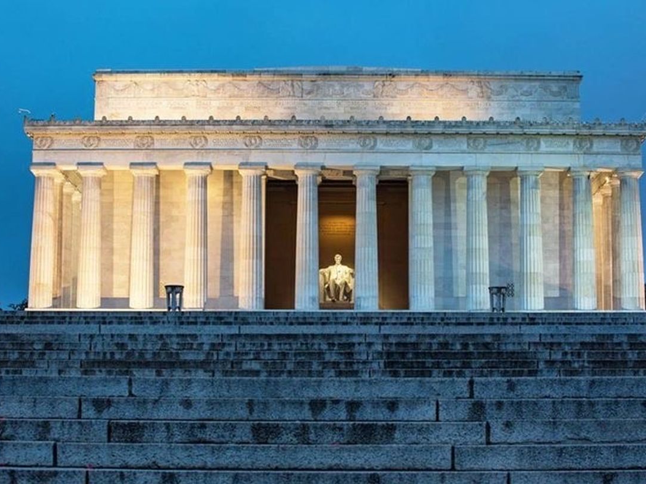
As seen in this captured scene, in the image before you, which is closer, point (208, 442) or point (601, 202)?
point (208, 442)

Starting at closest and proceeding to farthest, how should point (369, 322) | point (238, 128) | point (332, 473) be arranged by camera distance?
1. point (332, 473)
2. point (369, 322)
3. point (238, 128)

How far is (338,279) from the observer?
50.1m

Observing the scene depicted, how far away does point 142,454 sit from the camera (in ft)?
39.3

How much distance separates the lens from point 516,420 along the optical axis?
12.6 metres

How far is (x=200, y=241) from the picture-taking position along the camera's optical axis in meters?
45.6

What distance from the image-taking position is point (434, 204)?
159 feet

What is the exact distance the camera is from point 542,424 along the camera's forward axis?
12.5m

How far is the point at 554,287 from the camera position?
48.2 m

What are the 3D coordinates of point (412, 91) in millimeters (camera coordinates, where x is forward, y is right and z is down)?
(48254, 4872, -8239)

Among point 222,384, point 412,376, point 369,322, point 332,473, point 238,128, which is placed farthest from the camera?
point 238,128

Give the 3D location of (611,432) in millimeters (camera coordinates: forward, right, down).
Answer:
(12504, 4092, 2704)

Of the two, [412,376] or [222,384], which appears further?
[412,376]

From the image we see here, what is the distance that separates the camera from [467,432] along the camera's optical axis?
12459 millimetres

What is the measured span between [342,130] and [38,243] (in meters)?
16.5

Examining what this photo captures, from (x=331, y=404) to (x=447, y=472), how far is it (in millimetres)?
2177

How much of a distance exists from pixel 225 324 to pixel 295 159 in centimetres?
2053

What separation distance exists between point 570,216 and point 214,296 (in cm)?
2004

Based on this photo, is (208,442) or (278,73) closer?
(208,442)

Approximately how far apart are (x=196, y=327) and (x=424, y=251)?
24.6 m

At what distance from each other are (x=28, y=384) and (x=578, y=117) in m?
39.9

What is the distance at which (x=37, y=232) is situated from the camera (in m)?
45.3

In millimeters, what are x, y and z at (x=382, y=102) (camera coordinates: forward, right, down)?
(48369, 3260, -7638)
